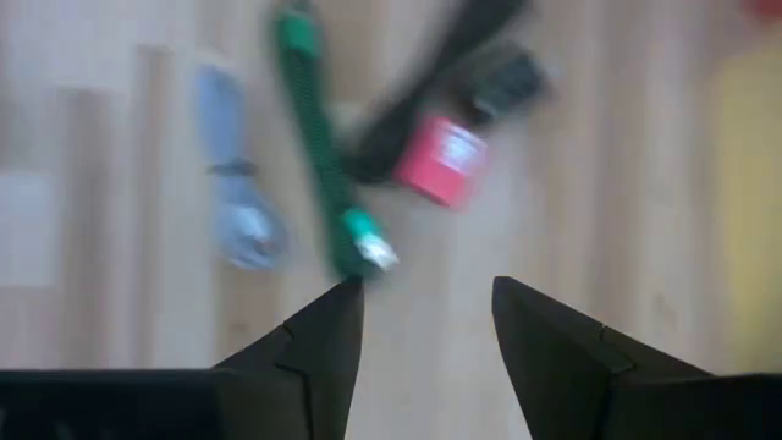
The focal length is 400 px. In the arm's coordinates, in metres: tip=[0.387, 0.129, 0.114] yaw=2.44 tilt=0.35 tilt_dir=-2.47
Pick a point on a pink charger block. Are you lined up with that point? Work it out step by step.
Pink charger block: pixel (444, 159)
Spot straight below the gripper: (395, 249)
Offset right in the image ≈ 0.022 m
Offset up in the image ≈ 0.049 m
Image right, in the arm's axes = (cos(yaw), sin(yaw)) = (cos(2.44), sin(2.44)) = (-0.764, 0.645)
Image up, in the arm's axes = (-sin(yaw), cos(yaw)) = (-0.645, -0.764)
Move = offset right × image right + offset up × image up = 0.022 × (-0.764, 0.645) + 0.049 × (-0.645, -0.764) = (-0.048, -0.023) m
Target = tip + move = (0.387, 0.129) + (-0.048, -0.023) = (0.339, 0.106) m
Distance to move = √((-0.048)² + (-0.023)²) = 0.053 m
Lined up (within 0.02 m)? 0.053 ≥ 0.02, so no
